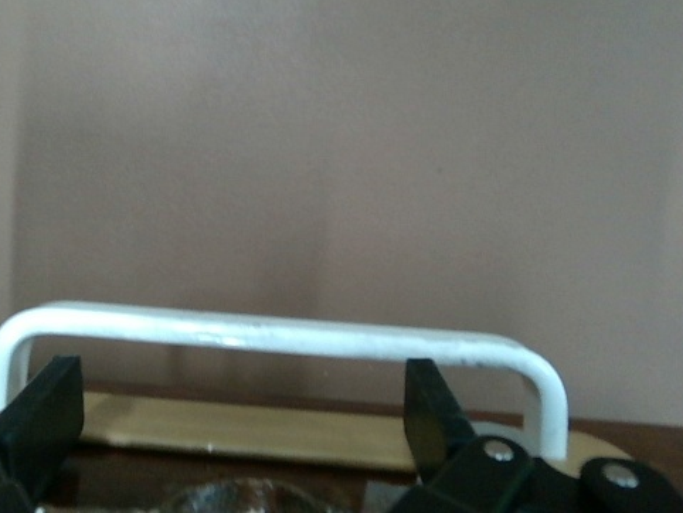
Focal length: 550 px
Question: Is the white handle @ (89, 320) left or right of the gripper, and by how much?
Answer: left 1.6 in

